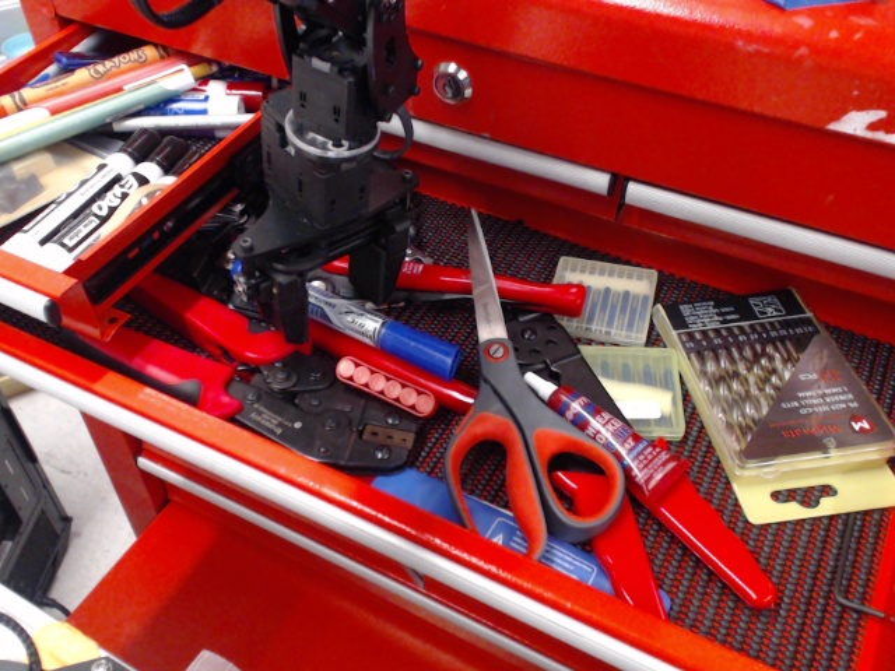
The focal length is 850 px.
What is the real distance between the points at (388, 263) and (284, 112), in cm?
9.3
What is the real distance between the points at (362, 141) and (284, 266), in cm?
6.8
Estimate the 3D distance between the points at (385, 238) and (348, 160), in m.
0.070
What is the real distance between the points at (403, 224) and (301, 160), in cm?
6.9
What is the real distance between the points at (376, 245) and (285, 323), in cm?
6.2
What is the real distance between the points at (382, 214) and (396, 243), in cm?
1.6
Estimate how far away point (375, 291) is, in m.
0.442
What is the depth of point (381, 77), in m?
0.327
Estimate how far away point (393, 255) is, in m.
0.420
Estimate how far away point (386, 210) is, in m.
0.411
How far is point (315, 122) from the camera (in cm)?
34.6
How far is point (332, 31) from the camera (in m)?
0.308
